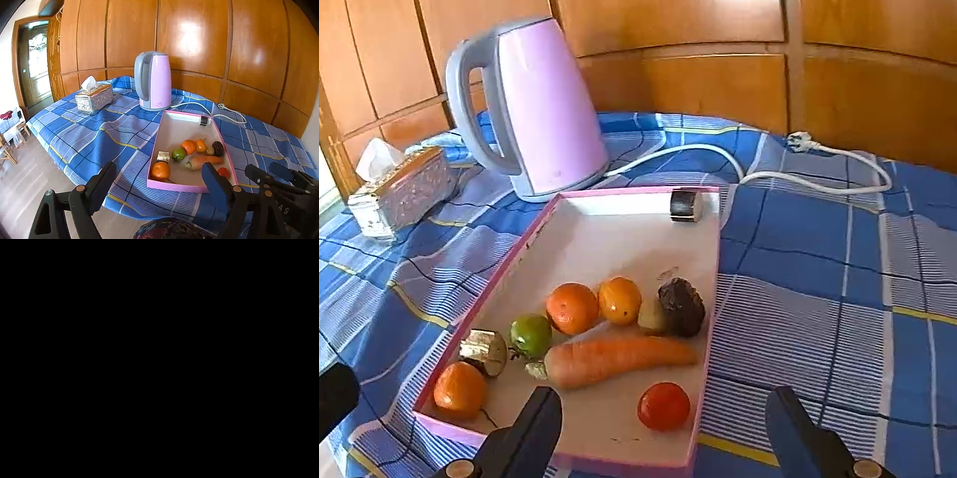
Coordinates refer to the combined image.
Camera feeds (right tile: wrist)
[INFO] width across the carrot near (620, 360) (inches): 1.0
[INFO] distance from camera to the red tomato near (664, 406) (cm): 21.5
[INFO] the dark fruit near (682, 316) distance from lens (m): 0.257
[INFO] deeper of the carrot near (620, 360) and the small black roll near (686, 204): small black roll
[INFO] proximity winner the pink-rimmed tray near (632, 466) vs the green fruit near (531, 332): pink-rimmed tray
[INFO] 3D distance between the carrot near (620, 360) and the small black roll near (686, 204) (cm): 18.9
